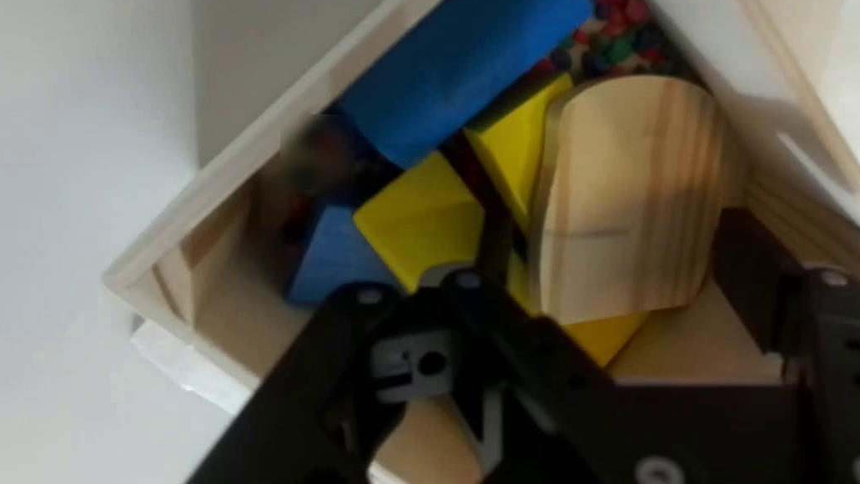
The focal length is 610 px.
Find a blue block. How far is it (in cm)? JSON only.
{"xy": [335, 259], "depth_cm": 15.8}
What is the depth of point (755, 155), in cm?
17.5
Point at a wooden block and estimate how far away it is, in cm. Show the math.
Position in the image: (631, 193)
Opposite edges: (619, 317), (658, 75)
Size in the image = √((658 - 619)² + (317 - 75)²) = 245 px
Real size ≈ 7.0 cm
Depth = focal length · real size / size in the image = 610 · 7.0 / 245 = 17.4 cm
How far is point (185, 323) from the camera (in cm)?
11.7
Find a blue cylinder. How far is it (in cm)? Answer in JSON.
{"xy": [469, 46], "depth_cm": 13.9}
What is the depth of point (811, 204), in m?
0.16
